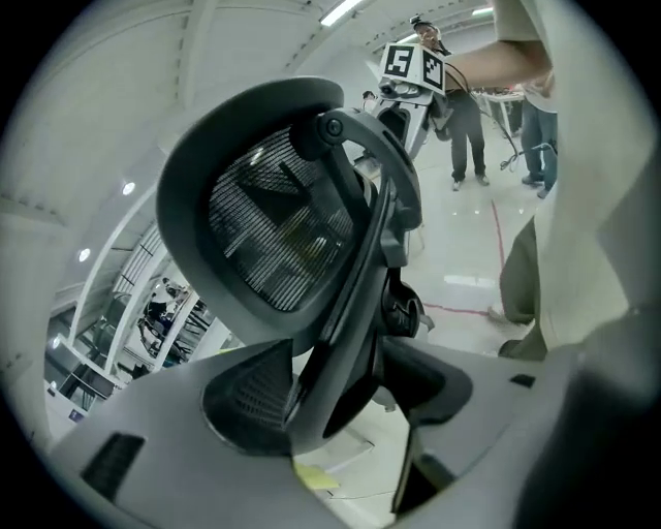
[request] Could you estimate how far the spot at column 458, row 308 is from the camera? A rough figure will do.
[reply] 90cm.
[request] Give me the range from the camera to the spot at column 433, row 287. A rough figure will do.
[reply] 111cm.
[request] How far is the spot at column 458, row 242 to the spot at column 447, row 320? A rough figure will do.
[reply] 76cm.
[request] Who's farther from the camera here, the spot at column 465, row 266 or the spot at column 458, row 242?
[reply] The spot at column 458, row 242.
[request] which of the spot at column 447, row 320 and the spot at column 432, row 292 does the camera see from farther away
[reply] The spot at column 432, row 292.
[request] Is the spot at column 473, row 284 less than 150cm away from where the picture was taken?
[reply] Yes.
